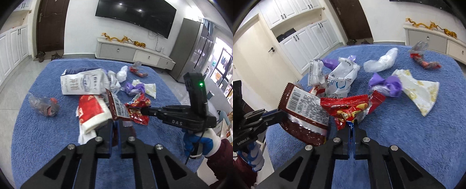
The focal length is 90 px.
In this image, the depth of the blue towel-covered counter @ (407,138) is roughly 0.101m.
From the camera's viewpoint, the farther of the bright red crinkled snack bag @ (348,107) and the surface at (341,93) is the surface at (341,93).
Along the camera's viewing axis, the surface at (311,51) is 1.610m out.
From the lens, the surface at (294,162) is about 0.045m away.
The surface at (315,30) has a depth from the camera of 1.481m.
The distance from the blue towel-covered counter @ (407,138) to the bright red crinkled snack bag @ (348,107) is 0.097m.
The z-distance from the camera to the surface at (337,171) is 0.104m.
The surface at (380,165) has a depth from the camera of 0.047m.
